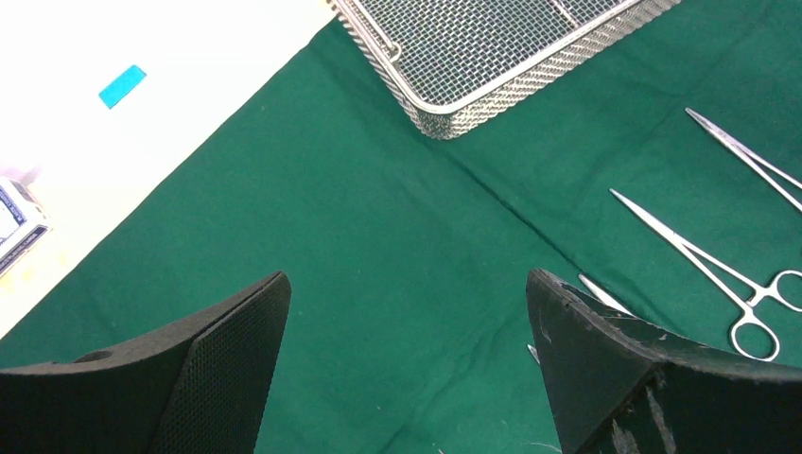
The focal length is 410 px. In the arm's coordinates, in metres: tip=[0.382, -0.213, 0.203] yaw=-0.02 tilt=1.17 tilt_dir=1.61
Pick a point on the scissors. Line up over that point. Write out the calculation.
Scissors: pixel (764, 292)
Where the gripper would land: (442, 319)
Error right in the picture ≈ 0.235 m
Error up in the picture ≈ 0.016 m
Picture right, in the arm's axes = (cos(yaw), sin(yaw)) = (cos(-0.02), sin(-0.02)) = (1.000, -0.020)
Picture up, in the arm's axes = (-sin(yaw), cos(yaw)) = (0.020, 1.000)
Move = error right × picture right + error up × picture up = 0.235 × (1.000, -0.020) + 0.016 × (0.020, 1.000) = (0.235, 0.011) m
Target = tip + move = (0.382, -0.213) + (0.235, 0.011) = (0.617, -0.202) m
Distance to move = √(0.235² + 0.011²) = 0.235 m
Lined up before the move (within 0.02 m)? 0.235 ≥ 0.02, so no
